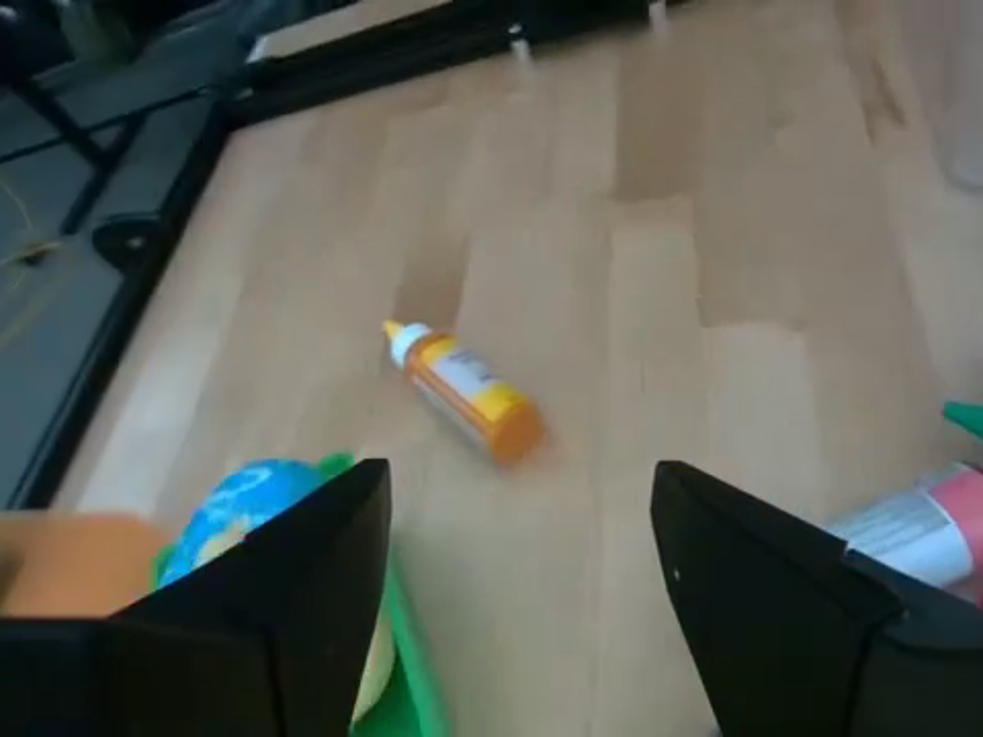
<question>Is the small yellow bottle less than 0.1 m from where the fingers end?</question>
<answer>No.</answer>
